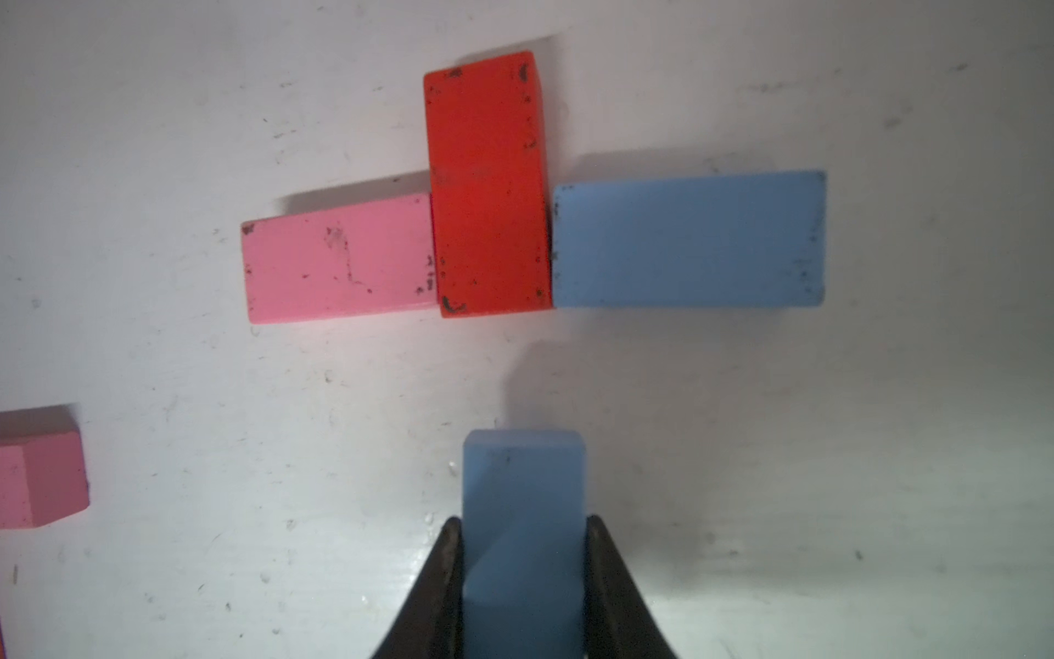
**Guess the length of the light blue block at x=715, y=241. No need to be exact.**
6 centimeters.

**If you stretched a string from the pink block at x=342, y=262 straight to the light blue block at x=715, y=241, how long would it be? No need to be exact.**
10 centimeters.

